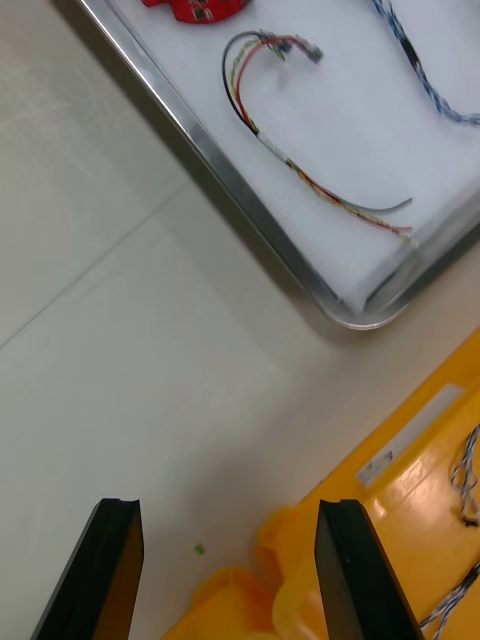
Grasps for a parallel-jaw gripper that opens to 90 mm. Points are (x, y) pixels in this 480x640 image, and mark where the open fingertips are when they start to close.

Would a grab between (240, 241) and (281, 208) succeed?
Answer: Yes

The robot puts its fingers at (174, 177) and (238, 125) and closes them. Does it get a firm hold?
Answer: No

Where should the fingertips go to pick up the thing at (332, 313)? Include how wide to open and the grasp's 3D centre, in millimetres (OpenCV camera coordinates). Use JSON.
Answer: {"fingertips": [[254, 259], [295, 223]], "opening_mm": 38, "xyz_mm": [29, -52, 265]}

